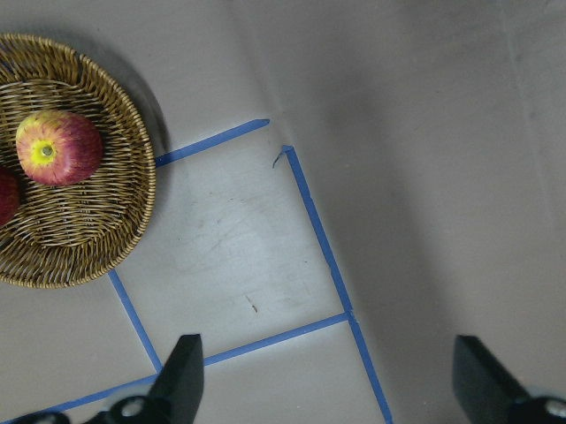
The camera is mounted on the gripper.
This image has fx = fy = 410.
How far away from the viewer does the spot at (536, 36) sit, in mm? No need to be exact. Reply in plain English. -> 399 mm from the camera.
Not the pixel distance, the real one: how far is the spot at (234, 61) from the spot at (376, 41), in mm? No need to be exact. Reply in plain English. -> I get 141 mm.
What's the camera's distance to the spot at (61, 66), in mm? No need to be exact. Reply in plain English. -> Somewhere near 404 mm.
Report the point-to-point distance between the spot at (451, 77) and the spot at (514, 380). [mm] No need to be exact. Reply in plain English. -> Straight line: 365 mm.
